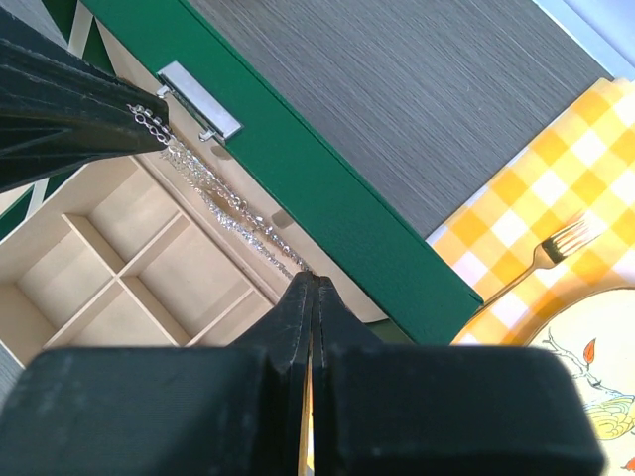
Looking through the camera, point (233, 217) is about 166 mm away.
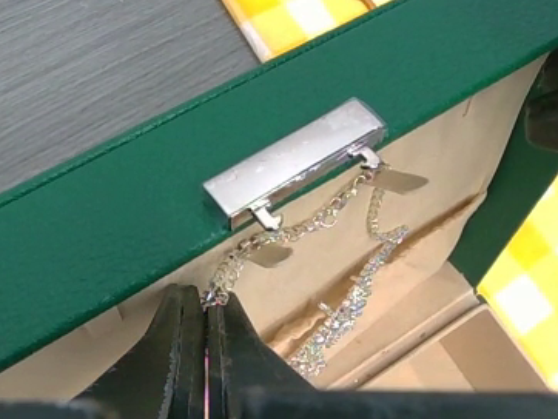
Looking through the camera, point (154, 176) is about 107 mm away.
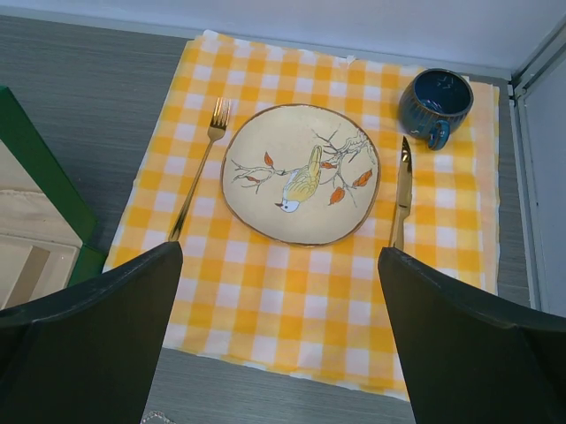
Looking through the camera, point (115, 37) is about 542 mm away.
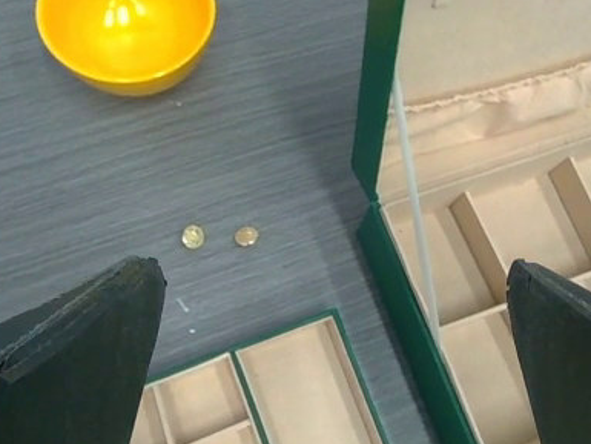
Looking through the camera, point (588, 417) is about 100 mm away.
